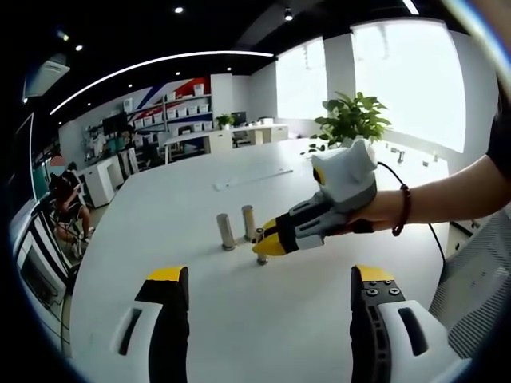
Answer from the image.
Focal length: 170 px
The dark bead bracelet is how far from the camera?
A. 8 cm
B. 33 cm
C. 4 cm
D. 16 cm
D.
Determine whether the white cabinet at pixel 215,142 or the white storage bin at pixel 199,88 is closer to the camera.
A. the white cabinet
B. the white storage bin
A.
